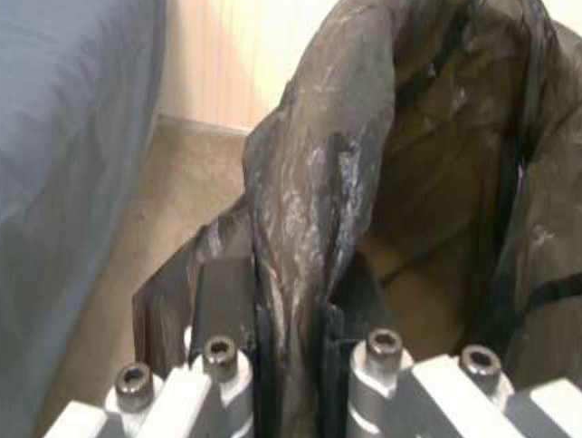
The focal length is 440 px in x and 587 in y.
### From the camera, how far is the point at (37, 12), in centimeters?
43.8 cm

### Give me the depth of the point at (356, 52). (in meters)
0.132 m

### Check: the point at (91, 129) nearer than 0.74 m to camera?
yes

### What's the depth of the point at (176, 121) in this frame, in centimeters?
94.2 cm

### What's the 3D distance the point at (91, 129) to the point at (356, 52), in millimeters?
361 mm

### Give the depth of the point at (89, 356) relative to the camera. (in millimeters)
550 mm

